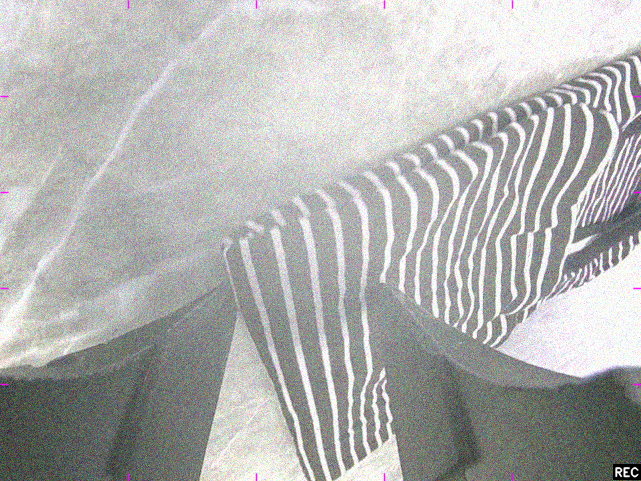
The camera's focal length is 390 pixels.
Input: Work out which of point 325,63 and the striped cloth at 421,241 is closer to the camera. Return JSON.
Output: {"estimate": "point 325,63"}
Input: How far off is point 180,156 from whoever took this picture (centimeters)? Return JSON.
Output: {"estimate_cm": 11.5}
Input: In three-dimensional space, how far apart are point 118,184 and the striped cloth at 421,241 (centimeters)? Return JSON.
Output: {"estimate_cm": 11.7}
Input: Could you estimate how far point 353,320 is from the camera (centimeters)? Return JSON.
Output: {"estimate_cm": 16.9}
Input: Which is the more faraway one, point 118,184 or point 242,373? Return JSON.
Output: {"estimate": "point 242,373"}
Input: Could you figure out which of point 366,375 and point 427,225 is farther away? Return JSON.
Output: {"estimate": "point 366,375"}
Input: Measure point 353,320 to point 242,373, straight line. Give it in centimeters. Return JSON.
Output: {"estimate_cm": 5.8}
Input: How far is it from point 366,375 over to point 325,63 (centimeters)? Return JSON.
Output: {"estimate_cm": 14.4}
